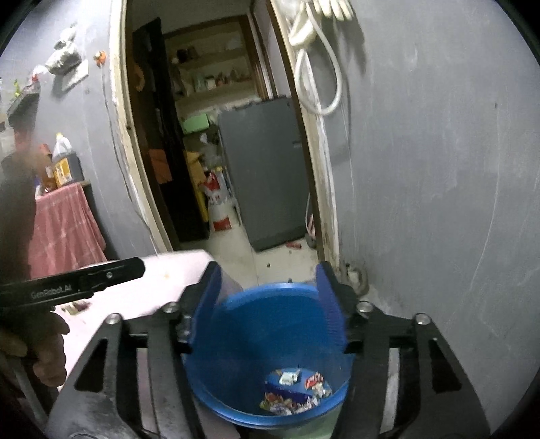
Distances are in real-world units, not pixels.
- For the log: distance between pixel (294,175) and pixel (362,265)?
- 59.0 centimeters
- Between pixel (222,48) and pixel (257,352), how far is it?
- 227.9 centimeters
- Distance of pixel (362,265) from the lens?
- 83.7 centimeters
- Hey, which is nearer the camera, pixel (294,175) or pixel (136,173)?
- pixel (136,173)
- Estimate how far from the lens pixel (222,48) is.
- 151.7 centimeters
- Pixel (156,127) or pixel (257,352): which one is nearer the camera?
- pixel (257,352)
